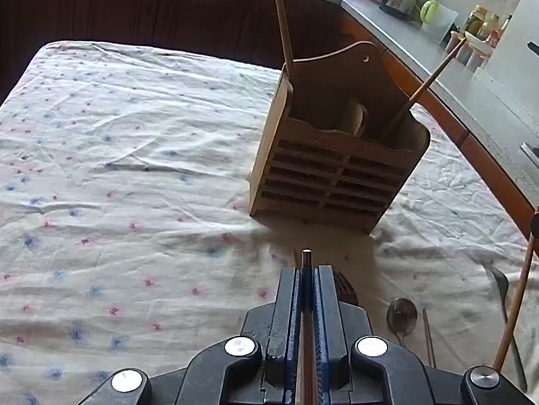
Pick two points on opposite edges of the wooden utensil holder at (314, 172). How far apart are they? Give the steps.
True size: about 19.1 cm
Edges: (321, 222), (372, 44)
Apparent size = sqrt((372 - 321)^2 + (222 - 44)^2) = 185 px
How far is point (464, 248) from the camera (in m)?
0.45
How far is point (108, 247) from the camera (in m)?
0.28
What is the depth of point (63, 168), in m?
0.32
